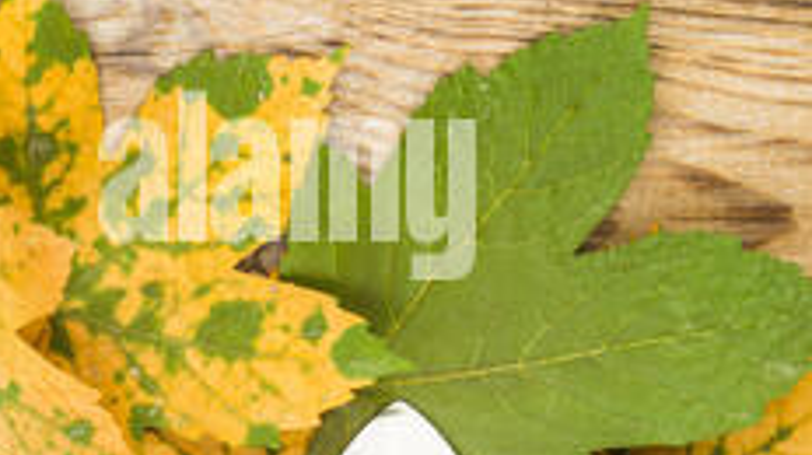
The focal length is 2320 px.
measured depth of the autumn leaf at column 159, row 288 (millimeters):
605
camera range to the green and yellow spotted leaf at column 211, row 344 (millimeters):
600
